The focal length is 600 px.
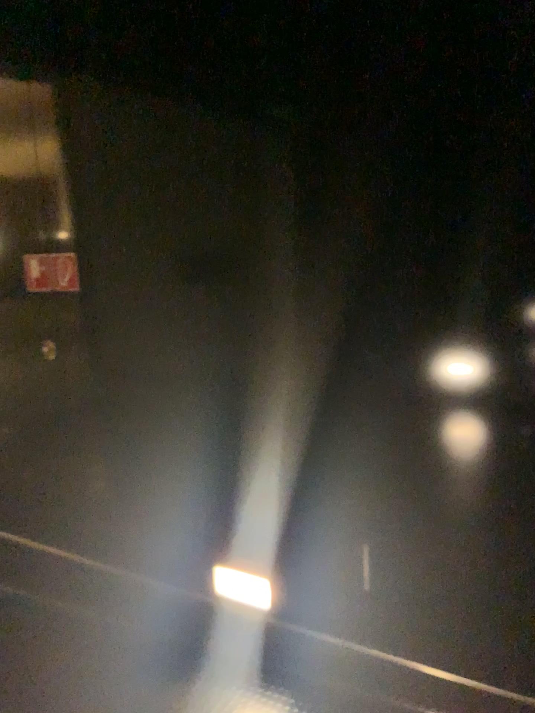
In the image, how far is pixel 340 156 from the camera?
5.93 ft

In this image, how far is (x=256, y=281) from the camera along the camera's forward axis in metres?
2.03

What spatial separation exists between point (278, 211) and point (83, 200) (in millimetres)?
898

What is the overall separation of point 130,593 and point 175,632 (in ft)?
1.09

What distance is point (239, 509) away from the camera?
7.45 feet

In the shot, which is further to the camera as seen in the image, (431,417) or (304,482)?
(304,482)

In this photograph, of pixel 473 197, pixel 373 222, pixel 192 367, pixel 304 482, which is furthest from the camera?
pixel 192 367

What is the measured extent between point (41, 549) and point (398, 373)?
6.61 feet

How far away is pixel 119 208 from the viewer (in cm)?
228

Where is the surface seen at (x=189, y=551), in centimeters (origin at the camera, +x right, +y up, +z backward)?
(-32, -83, -246)

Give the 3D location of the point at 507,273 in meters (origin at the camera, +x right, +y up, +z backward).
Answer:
(0.65, 0.20, -1.61)

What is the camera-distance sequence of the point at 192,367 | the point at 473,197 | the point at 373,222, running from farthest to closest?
the point at 192,367, the point at 373,222, the point at 473,197

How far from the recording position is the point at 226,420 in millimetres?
2217

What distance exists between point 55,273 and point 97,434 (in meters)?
0.71

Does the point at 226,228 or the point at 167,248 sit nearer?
the point at 226,228

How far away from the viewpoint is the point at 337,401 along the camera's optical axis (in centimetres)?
196

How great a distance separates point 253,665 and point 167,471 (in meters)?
0.81

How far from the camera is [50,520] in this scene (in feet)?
9.17

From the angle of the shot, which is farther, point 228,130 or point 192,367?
point 192,367

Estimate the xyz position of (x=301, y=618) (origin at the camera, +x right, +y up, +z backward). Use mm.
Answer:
(127, -993, -2207)

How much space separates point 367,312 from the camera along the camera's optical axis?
1.85 meters

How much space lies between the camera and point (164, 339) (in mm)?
2297

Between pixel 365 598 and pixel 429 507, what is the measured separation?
1.44 ft
